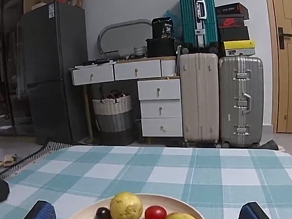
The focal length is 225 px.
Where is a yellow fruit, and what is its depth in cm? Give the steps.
Position in the image: (126, 207)
Edge pixels: (109, 212), (142, 205)
Size in the image = √((142 - 109)² + (212 - 205)²) = 34 px
Physical size ≈ 4.8 cm
Distance from the camera = focal length · physical size / size in the image = 225 · 4.8 / 34 = 31.8 cm
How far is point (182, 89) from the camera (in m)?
1.705
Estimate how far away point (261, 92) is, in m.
1.514
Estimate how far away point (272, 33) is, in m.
1.729
